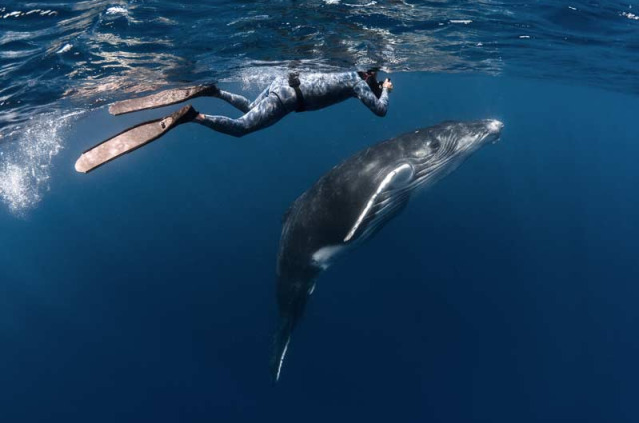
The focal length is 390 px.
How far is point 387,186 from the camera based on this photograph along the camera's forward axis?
6.24m

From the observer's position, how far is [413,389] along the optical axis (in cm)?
1886

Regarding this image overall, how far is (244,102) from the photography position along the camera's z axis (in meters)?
8.41

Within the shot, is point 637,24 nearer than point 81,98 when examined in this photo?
Yes

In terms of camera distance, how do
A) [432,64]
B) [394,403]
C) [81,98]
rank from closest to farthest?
[394,403], [81,98], [432,64]

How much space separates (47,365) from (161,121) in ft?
97.6

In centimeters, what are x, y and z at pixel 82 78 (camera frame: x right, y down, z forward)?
(-1070, -599, 1748)

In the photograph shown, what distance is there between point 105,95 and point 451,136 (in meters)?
22.4

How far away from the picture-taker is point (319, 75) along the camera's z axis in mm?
7777

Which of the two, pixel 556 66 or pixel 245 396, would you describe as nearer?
pixel 245 396

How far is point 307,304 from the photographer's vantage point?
31.0 feet

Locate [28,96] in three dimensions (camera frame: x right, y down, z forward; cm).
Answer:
(-1348, -532, 1794)

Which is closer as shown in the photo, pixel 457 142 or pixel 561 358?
pixel 457 142

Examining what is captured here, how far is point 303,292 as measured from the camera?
28.5 feet

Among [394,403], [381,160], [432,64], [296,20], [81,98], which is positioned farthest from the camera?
[432,64]

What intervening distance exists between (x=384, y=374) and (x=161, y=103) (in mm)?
17128

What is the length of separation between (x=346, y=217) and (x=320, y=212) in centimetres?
58

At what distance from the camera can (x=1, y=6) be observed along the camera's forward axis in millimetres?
9711

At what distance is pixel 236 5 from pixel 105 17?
392cm

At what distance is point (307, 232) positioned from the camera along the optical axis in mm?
7465

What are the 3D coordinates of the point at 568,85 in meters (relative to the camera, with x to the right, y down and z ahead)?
(25.81, -13.03, 40.12)

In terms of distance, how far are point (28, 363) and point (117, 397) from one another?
1169 cm

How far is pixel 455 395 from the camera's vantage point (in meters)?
18.9
